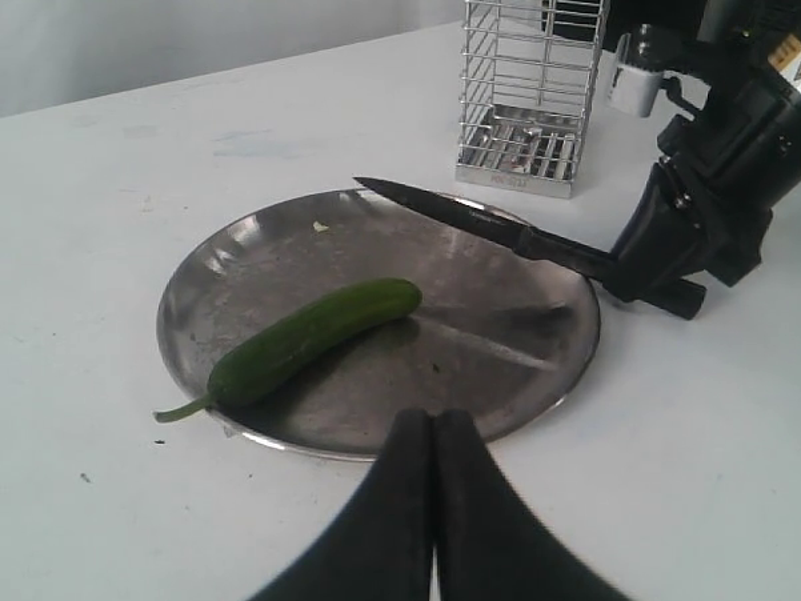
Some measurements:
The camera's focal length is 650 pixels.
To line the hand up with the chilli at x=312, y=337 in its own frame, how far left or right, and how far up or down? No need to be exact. 6 cm to the left; 8 cm down
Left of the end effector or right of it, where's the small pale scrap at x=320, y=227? left
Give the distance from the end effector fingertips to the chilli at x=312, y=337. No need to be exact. 24 cm
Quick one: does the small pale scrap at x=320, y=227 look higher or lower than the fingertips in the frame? higher
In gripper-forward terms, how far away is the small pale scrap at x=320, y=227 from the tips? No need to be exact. 34 cm
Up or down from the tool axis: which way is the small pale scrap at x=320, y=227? down
